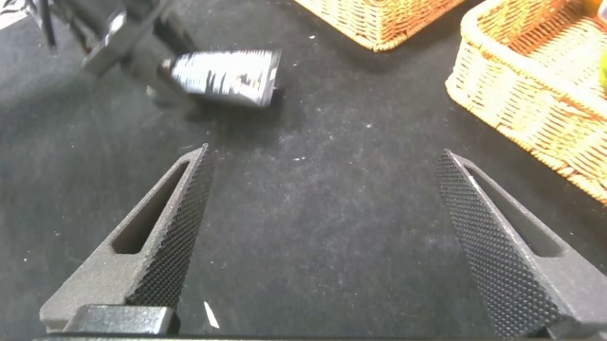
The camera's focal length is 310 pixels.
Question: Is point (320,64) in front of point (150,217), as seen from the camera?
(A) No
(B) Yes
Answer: (A) No

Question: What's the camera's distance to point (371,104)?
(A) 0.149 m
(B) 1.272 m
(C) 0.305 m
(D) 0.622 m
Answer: (C) 0.305 m

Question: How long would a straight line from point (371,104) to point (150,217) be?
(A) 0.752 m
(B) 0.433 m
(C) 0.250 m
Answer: (C) 0.250 m

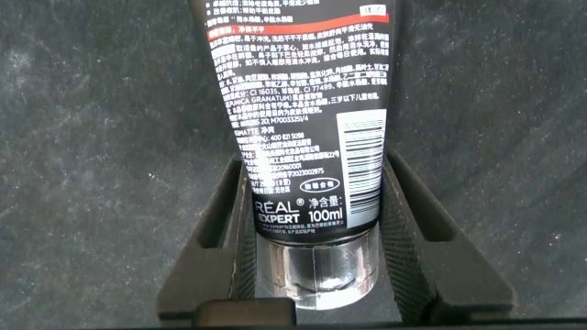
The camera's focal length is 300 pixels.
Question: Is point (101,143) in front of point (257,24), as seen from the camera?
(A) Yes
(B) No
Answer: (B) No

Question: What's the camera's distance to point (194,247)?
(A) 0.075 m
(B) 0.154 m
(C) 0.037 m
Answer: (A) 0.075 m

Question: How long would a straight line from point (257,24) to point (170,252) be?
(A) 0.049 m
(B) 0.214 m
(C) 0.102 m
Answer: (C) 0.102 m

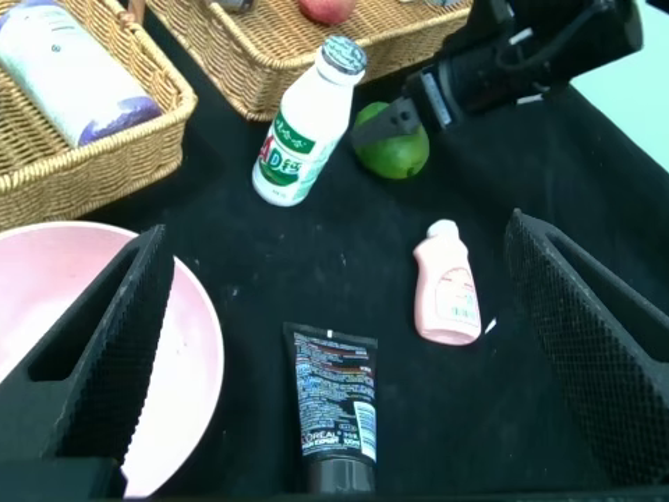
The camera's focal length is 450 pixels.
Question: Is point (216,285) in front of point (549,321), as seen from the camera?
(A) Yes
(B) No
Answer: (B) No

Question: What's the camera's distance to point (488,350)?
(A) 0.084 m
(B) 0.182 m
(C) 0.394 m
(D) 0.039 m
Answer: (C) 0.394 m

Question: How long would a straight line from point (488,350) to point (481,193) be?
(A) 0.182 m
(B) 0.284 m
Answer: (A) 0.182 m

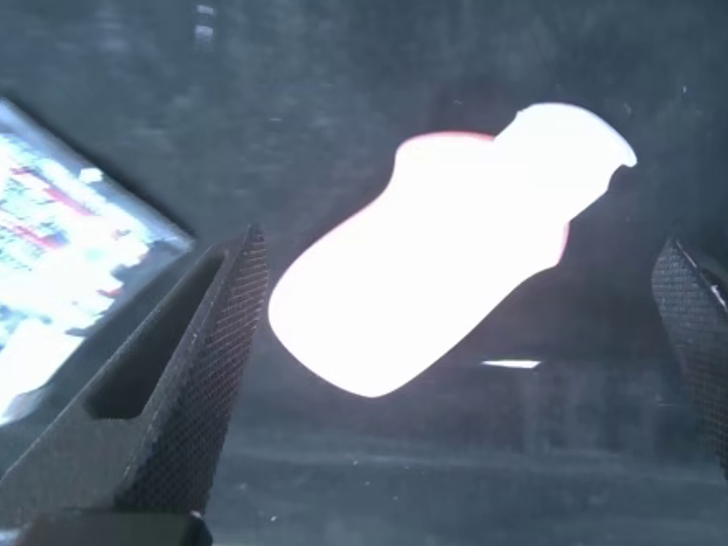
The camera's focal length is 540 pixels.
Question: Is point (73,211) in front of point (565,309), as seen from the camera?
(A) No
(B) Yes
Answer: (A) No

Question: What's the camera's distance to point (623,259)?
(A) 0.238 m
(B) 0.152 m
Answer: (B) 0.152 m

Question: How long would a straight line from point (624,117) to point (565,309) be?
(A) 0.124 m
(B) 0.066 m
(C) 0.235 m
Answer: (B) 0.066 m

